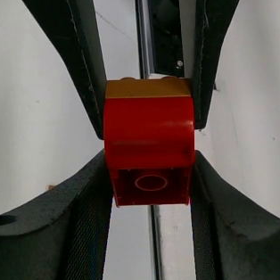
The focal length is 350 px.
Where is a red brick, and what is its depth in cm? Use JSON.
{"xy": [149, 135], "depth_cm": 12.0}
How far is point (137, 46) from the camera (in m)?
0.53
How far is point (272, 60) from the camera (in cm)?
64.5
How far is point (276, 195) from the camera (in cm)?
51.8
